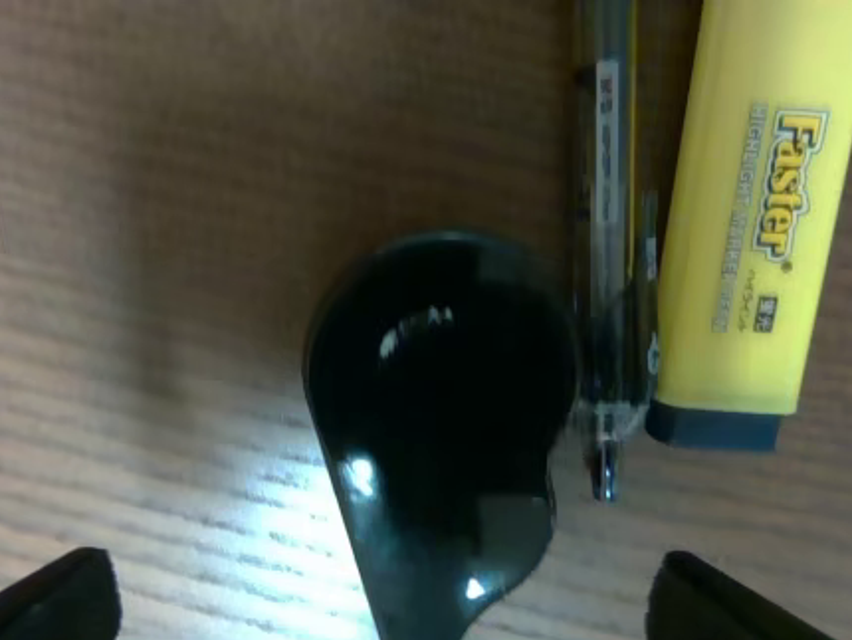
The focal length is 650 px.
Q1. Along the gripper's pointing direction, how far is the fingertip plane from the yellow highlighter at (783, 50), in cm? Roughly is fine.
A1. 3

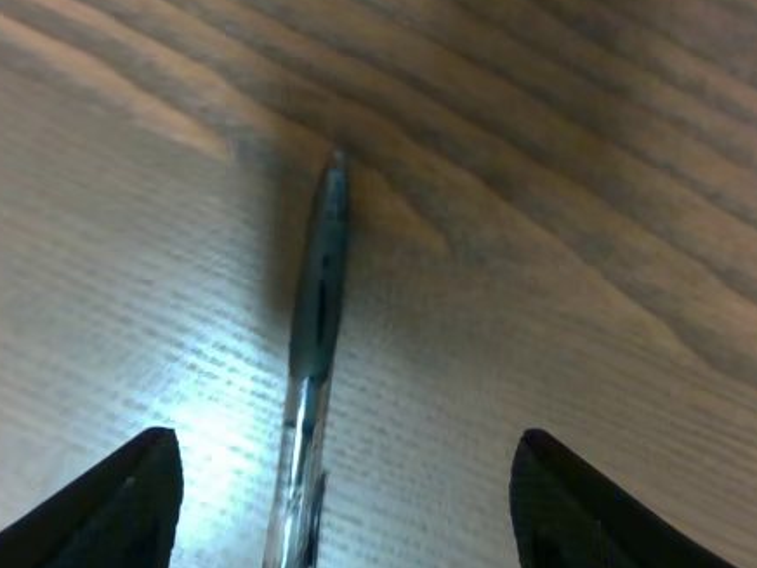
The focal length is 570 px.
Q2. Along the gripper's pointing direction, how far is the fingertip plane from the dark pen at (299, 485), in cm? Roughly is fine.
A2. 4

